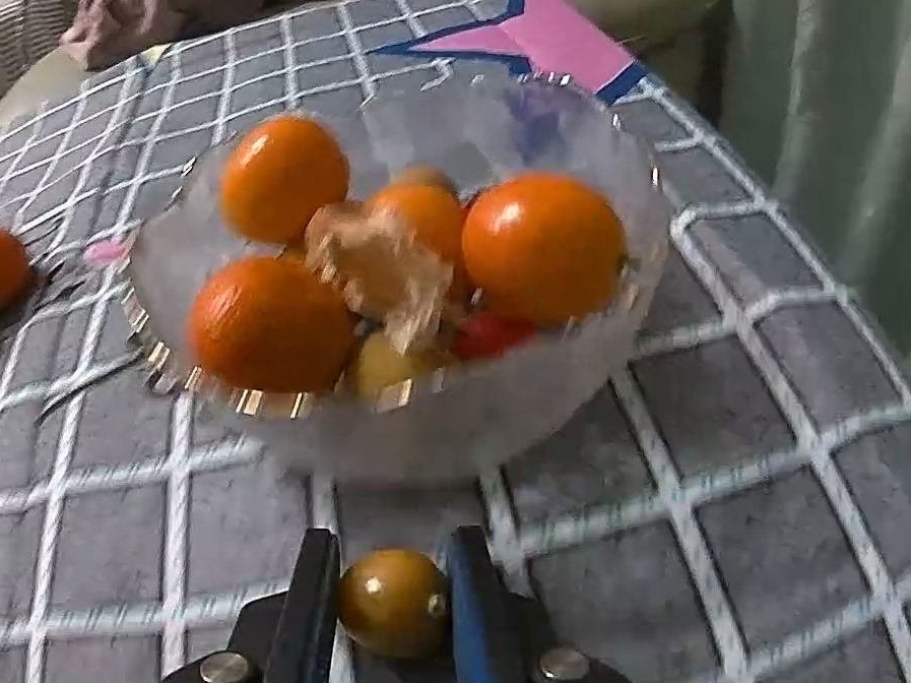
Q1. Hit the small orange fruit at (265, 324) from its left side, as seen in the image: would it move toward the picture's middle?
A1. Yes

Q2. To protect a centred gripper from the small orange fruit at (265, 324), on which side should a bumper pad go, left or right?
A2. Left

